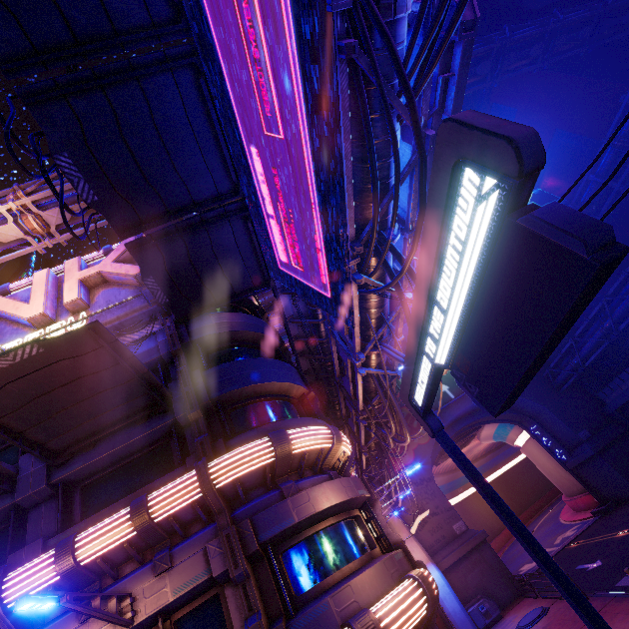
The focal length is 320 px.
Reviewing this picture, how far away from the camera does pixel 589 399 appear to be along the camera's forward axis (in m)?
30.4

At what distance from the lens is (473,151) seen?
2616 millimetres

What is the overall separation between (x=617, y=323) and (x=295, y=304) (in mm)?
25231

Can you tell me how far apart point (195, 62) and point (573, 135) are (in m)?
40.1

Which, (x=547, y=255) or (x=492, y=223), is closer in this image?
(x=547, y=255)

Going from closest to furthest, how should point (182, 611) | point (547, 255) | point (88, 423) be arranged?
point (547, 255)
point (182, 611)
point (88, 423)

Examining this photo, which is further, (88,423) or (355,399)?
(355,399)

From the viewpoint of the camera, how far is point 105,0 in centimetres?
695

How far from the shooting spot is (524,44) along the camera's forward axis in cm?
2319

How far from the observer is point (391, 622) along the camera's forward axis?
7.01 meters

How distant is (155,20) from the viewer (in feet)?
24.4

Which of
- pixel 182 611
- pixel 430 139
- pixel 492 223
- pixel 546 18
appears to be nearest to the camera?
pixel 492 223

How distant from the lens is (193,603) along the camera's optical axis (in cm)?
801

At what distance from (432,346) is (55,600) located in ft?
26.8

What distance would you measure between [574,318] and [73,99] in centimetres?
1074

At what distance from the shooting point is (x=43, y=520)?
9.65m

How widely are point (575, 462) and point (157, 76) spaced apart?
3998cm

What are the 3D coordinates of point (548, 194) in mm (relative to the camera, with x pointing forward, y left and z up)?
(36931, -27007, 13883)

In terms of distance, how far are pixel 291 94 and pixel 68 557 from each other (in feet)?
38.6

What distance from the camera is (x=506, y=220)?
261 cm

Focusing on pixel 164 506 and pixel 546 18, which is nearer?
pixel 164 506

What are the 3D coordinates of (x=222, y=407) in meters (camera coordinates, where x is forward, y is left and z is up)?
(11.39, 3.30, -3.33)

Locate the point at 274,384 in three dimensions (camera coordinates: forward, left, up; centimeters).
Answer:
(1233, 157, -272)
